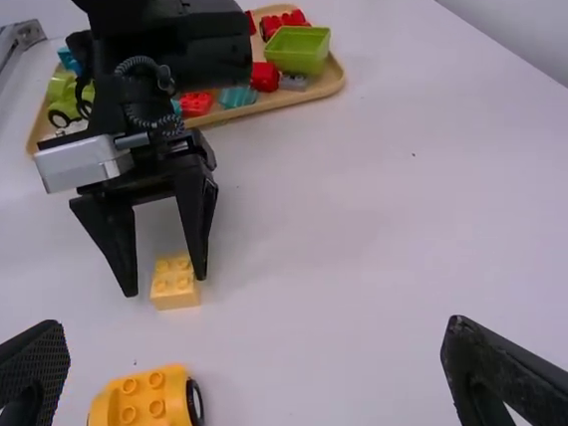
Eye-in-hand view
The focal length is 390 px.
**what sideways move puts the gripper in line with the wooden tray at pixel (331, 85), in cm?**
right 9 cm

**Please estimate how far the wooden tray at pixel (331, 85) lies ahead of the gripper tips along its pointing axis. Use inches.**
15 in

